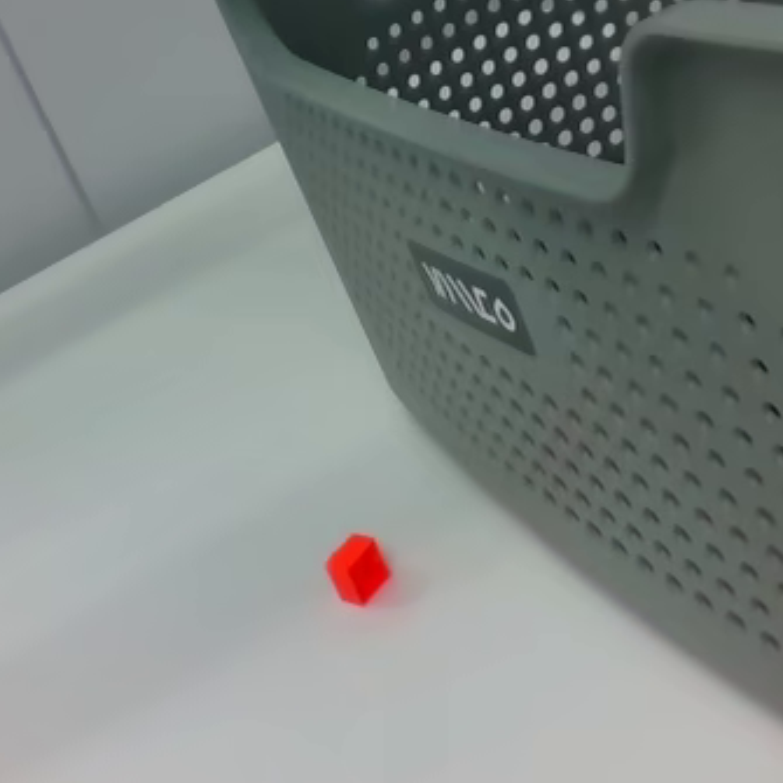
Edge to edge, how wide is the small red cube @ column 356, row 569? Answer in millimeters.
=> 18 mm.
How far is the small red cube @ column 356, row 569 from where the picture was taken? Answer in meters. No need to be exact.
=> 0.41 m.
